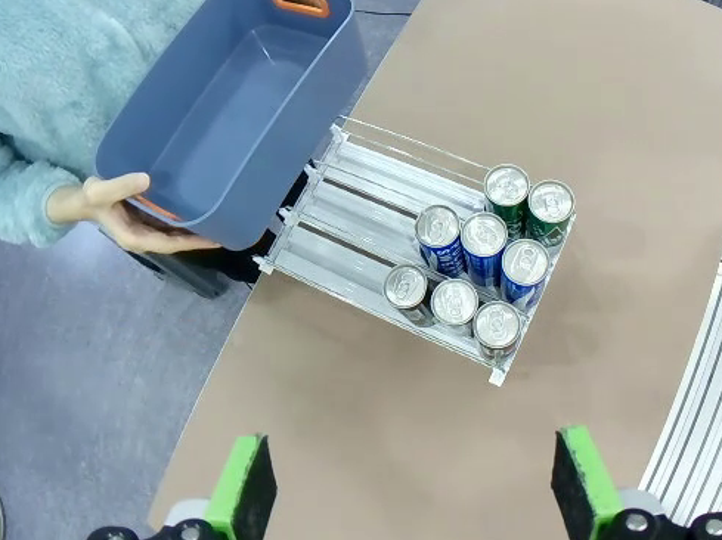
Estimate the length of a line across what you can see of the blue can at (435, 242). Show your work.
True size ≈ 4.4 cm
Opposite edges: (420, 244), (459, 239)
Size in pixels = √((459 - 420)² + (244 - 239)²) = 39 px
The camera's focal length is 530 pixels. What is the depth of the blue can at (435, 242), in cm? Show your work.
Depth = focal length × true size / size in pixels = 530 × 4.4 / 39 = 59.8 cm
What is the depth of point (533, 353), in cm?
67.1
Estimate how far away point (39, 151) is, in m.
0.534
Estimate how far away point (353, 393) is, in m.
0.691
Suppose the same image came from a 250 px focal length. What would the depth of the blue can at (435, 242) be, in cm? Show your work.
Depth = focal length × true size / size in pixels = 250 × 4.4 / 39 = 28.2 cm
